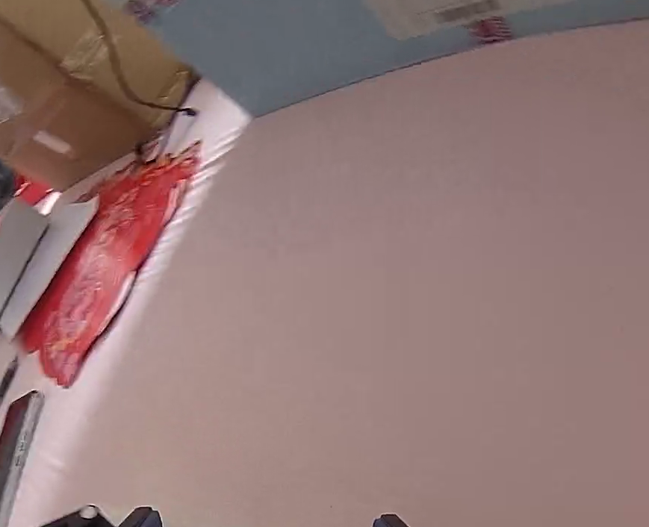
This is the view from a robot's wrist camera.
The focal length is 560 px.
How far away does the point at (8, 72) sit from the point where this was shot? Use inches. Roughly 24.1 inches
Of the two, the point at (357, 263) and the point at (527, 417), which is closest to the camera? The point at (527, 417)
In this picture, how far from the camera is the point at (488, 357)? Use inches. Roughly 7.9 inches
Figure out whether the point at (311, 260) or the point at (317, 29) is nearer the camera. The point at (311, 260)
